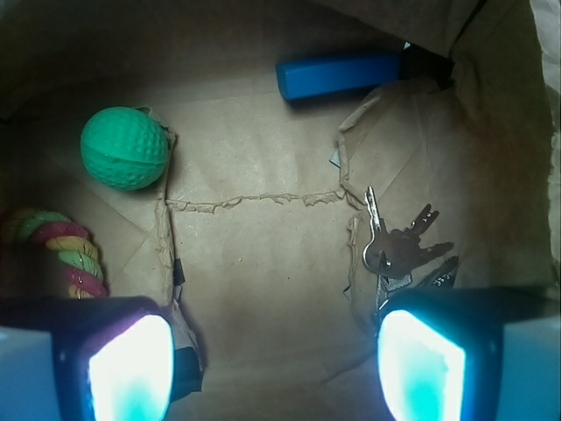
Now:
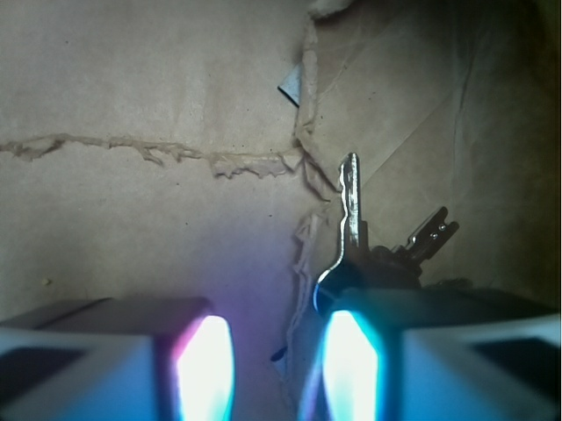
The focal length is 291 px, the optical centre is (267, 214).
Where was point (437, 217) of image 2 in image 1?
[425, 209]
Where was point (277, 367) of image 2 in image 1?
[347, 296]
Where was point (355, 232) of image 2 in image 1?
[377, 224]
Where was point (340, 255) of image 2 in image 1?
[373, 236]
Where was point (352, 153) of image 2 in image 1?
[369, 186]
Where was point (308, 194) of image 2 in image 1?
[350, 208]
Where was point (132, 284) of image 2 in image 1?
[275, 258]
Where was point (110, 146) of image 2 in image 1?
[260, 198]
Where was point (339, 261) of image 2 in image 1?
[373, 239]
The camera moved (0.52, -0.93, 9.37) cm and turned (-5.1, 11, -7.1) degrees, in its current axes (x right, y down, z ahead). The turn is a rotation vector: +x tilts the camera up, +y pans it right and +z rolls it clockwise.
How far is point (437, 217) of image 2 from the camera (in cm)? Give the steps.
Same point in image 1: (425, 209)
Lens distortion: small
With the camera's turn undone = (425, 209) rotated by (5.1, -11, 7.1) degrees = (360, 199)
Parallax in x = 360 - 437 = -77 px
Pixels from centre = 360 - 267 = 93 px
Depth = (focal length × move right - pixels from centre × move ahead) / parallax = (291 × 0.52 - 93 × 9.37) / (-77) = (151.32 - 871.41) / (-77) = -720.09 / (-77) = 9.4 cm
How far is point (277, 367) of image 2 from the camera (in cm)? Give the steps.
Same point in image 1: (347, 296)
Lens distortion: small
With the camera's turn undone = (347, 296) rotated by (5.1, -11, 7.1) degrees = (280, 272)
Parallax in y = 272 - 367 = -95 px
Pixels from centre = 272 - 214 = 58 px
Depth = (focal length × move down - pixels from centre × move ahead) / parallax = (291 × (-0.93) - 58 × 9.37) / (-95) = (-270.63 - 543.46) / (-95) = -814.09 / (-95) = 8.6 cm
